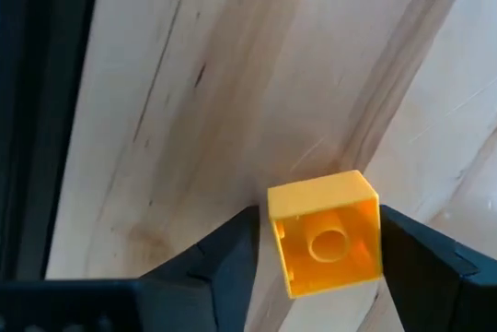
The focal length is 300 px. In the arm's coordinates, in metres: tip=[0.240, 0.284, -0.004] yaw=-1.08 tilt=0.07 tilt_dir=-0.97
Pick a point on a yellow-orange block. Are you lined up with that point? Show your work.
Yellow-orange block: pixel (321, 207)
Going straight down, the gripper lands at: (320, 218)
Error right in the image ~ -0.004 m
Error up in the image ~ 0.014 m
Image right, in the arm's axes = (cos(yaw), sin(yaw)) = (cos(-1.08), sin(-1.08)) = (0.471, -0.882)
Image up, in the arm's axes = (-sin(yaw), cos(yaw)) = (0.882, 0.471)
Move = error right * image right + error up * image up = -0.004 * (0.471, -0.882) + 0.014 * (0.882, 0.471) = (0.010, 0.010) m
Goal = tip + move = (0.240, 0.284) + (0.010, 0.010) = (0.250, 0.294) m
Distance to move = sqrt(0.010**2 + 0.010**2) = 0.014 m
Lined up (within 0.02 m)? 0.014 < 0.02, so yes
